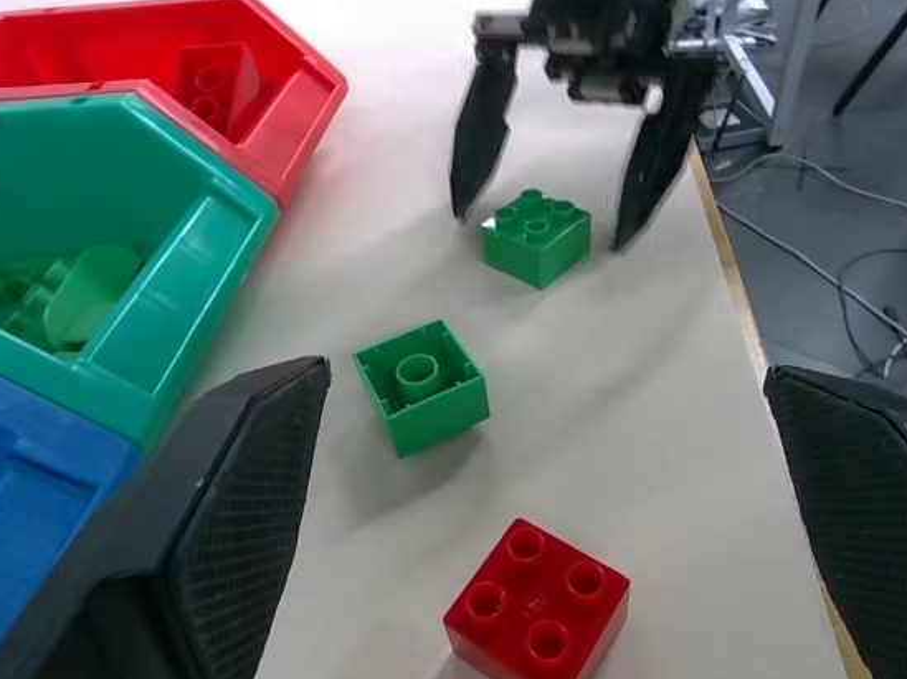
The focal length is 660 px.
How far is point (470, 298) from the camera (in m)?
0.262
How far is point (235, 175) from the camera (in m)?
0.250
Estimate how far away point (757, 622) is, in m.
0.162
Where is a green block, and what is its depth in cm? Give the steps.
Location: (427, 389)
Edge pixels: (403, 334), (449, 437)
Span in pixels = √((449 − 403)² + (437 − 334)²) = 113 px
Actual span ≈ 3.5 cm
Depth = focal length × actual span / span in pixels = 660 × 3.5 / 113 = 20.4 cm
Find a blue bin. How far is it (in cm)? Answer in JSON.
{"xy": [48, 465], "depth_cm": 15.5}
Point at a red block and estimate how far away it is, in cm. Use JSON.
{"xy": [537, 620], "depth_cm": 14.5}
